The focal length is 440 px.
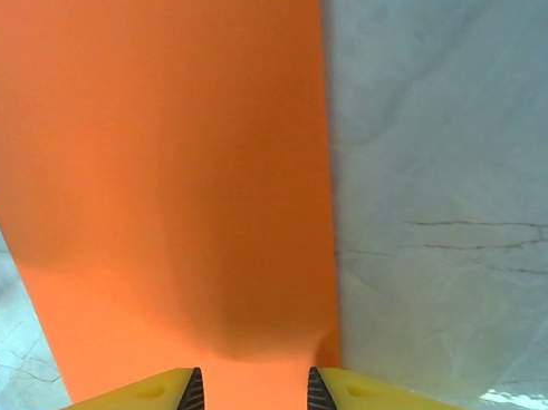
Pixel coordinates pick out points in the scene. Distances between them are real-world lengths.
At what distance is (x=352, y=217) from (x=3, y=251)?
106mm

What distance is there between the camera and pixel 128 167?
0.091 meters

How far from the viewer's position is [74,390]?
0.145 m

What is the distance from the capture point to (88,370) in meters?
0.134

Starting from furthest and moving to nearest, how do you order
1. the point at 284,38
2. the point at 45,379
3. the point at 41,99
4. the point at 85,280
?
the point at 45,379 → the point at 85,280 → the point at 41,99 → the point at 284,38

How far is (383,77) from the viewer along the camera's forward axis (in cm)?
6.6

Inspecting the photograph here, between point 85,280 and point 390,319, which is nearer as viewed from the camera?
point 390,319

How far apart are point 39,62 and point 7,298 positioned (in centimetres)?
8.6

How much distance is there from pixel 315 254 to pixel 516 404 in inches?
1.82

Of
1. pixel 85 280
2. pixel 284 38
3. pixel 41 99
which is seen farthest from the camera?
pixel 85 280

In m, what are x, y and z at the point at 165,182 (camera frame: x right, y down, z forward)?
(-0.022, -0.005, 0.089)

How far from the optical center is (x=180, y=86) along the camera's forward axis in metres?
0.078

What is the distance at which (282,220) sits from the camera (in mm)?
82

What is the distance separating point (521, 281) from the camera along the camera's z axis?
7.1 cm

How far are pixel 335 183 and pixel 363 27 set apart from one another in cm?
2.5

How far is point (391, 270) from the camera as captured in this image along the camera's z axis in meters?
0.079

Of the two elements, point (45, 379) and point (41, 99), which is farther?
point (45, 379)

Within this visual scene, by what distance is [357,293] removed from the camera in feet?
0.275

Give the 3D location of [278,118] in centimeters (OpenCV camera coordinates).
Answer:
(0.1, -1.4, 7.4)

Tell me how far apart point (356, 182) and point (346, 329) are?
32mm

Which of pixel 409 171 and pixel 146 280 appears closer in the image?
pixel 409 171

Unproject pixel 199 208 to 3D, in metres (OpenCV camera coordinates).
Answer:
(-0.015, 0.001, 0.089)

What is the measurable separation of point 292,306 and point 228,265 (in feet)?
0.053
